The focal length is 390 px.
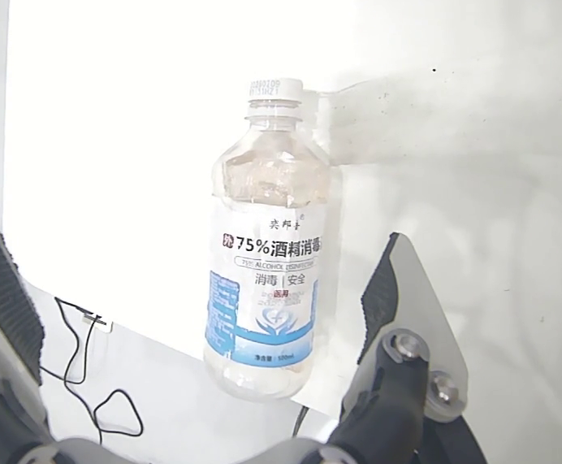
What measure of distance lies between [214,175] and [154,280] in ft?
0.40

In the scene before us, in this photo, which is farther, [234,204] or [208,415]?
[208,415]

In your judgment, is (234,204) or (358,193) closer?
(234,204)

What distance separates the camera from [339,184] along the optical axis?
0.823ft

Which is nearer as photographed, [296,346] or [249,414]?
[296,346]

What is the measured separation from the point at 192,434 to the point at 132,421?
0.20 meters

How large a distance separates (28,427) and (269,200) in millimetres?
152

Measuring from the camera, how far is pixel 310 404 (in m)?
0.29

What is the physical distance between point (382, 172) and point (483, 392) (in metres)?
0.14

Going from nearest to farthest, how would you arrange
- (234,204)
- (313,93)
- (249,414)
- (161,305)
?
1. (234,204)
2. (313,93)
3. (161,305)
4. (249,414)

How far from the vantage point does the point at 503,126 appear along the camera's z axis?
0.23 meters

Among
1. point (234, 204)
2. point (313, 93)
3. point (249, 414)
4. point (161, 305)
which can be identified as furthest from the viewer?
point (249, 414)

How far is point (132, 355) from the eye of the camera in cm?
108.4

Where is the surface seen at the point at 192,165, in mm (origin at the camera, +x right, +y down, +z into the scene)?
(-62, -47, 268)

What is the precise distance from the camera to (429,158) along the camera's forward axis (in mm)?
236

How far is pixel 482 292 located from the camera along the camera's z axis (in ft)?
0.81

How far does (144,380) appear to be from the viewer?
1096 mm

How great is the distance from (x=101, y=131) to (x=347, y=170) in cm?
18.3

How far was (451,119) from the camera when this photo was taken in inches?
9.02

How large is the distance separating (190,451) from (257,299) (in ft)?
3.66

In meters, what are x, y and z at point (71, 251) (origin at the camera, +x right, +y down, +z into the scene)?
(-0.178, 0.018, 0.308)

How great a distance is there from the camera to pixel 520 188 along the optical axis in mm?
230

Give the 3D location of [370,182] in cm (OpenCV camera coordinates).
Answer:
(5.2, -2.9, 24.5)
